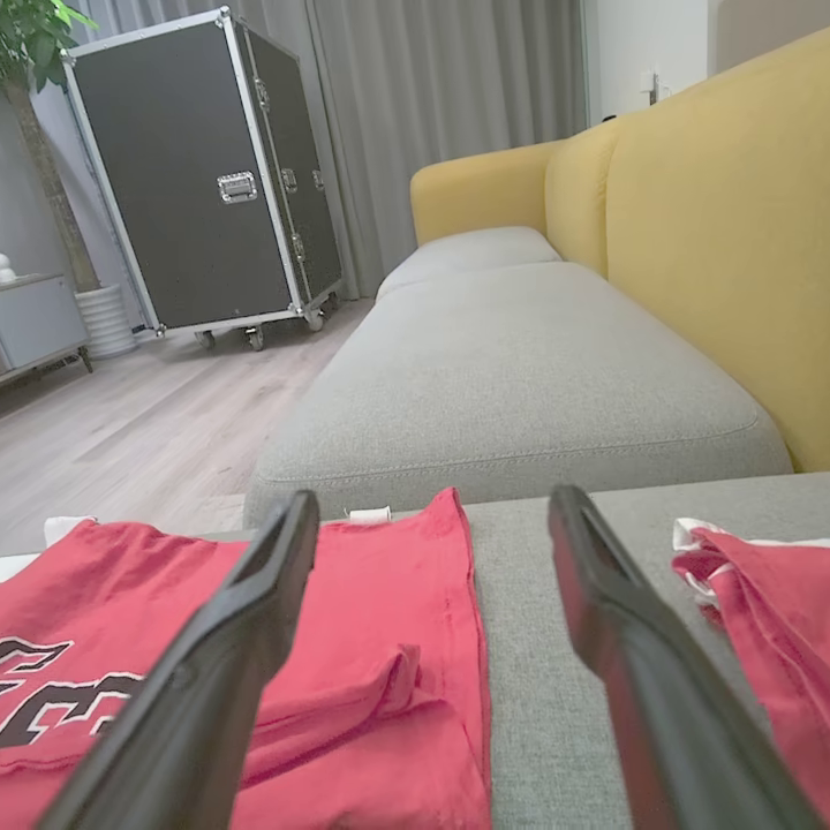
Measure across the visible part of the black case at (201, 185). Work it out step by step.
Actual size ~ 105.3 cm
Edge pixels: (108, 210), (317, 156)
Apparent size = sqrt((317 - 108)**2 + (210 - 156)**2) = 216 px
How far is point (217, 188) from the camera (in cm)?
236.2
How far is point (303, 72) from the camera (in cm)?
310.6
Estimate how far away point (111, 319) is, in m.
3.042
